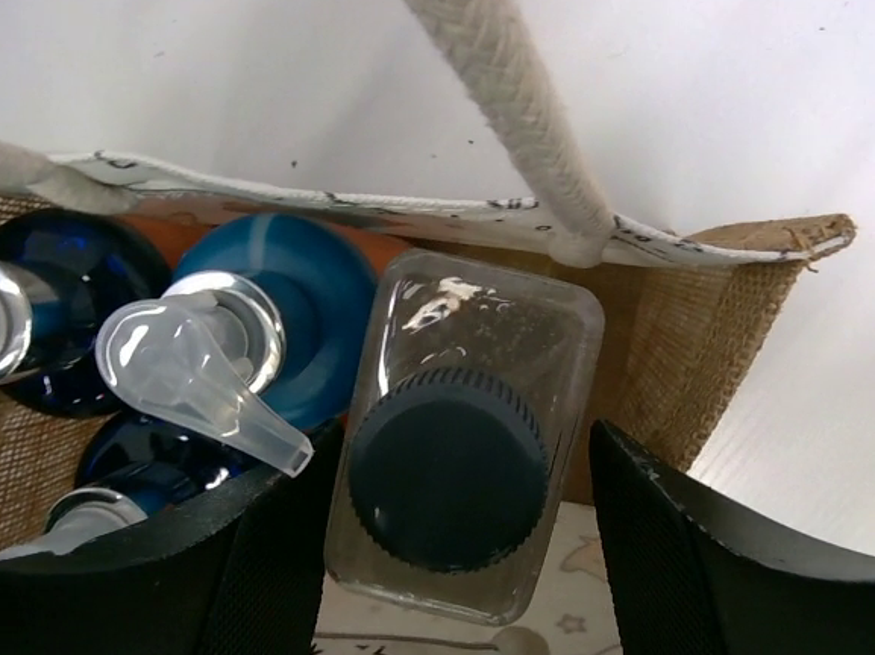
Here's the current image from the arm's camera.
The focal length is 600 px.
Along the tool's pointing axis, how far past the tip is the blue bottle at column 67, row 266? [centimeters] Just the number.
2.7
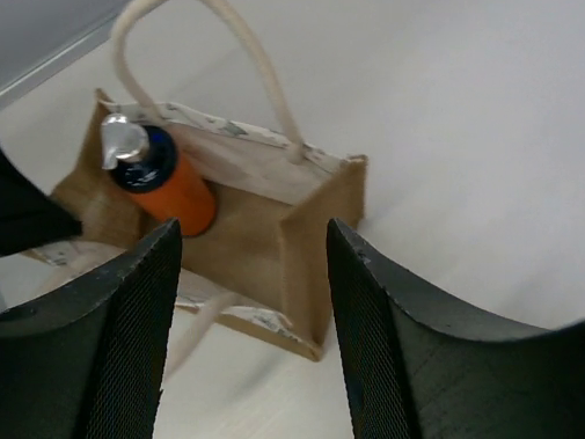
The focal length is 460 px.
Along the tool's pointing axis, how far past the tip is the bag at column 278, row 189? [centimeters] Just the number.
17.6
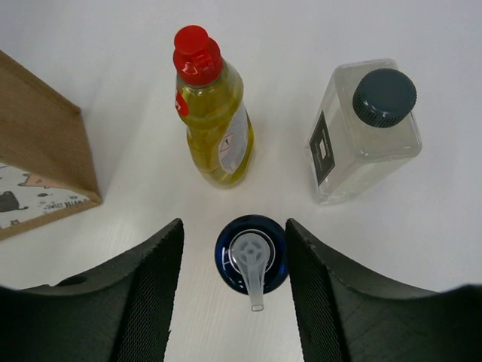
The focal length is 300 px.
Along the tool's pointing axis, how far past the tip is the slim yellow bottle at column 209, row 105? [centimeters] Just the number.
9.1
